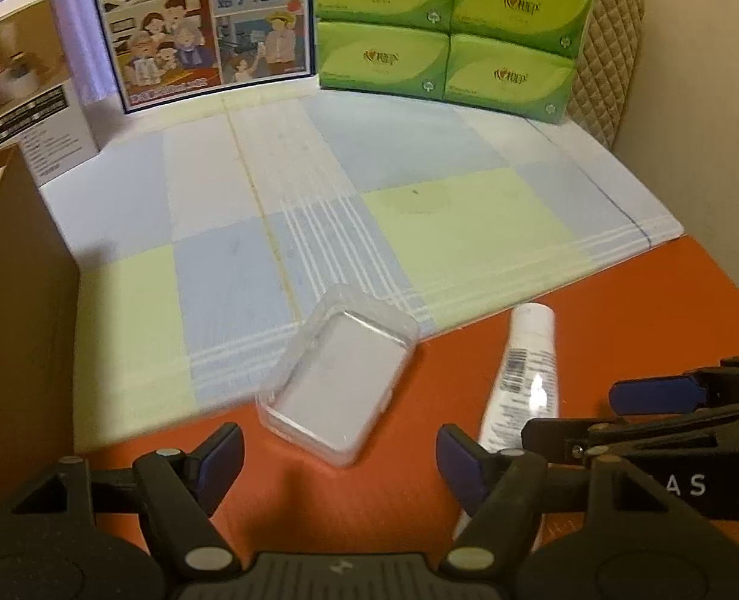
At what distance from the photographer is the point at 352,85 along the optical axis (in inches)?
17.31

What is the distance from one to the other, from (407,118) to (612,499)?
0.411 meters

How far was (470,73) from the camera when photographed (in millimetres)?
406

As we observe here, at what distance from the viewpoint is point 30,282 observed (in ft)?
0.644

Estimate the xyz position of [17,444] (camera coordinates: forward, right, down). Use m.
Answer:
(0.145, -0.156, 0.063)

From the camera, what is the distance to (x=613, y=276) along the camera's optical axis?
30.9 centimetres

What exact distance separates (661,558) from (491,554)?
29 millimetres

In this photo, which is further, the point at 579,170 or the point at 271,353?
the point at 579,170

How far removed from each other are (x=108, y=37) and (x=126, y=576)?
0.488 meters

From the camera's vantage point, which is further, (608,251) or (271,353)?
(608,251)

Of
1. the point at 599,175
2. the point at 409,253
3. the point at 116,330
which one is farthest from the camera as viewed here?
the point at 599,175

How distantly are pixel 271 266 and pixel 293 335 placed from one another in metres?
0.057

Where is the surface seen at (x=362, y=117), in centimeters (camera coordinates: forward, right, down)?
(41.6, -0.5, -18.1)

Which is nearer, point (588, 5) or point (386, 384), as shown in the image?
point (386, 384)

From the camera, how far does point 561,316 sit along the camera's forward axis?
0.284m

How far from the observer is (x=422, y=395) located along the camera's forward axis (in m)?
0.245

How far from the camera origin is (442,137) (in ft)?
1.318

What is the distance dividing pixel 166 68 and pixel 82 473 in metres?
0.461

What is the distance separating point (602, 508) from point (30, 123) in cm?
46.5

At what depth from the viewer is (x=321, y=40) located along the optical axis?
399 millimetres

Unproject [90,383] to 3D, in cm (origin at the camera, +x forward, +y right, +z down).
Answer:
(23.2, -17.1, 5.0)

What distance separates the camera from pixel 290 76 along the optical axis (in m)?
0.461

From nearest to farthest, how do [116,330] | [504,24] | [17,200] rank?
1. [17,200]
2. [116,330]
3. [504,24]
